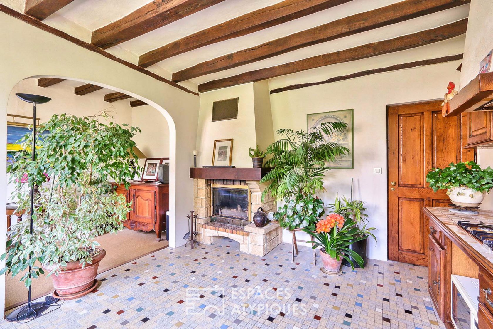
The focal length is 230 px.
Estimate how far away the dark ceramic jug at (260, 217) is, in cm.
321.9
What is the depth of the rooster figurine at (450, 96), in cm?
177.2
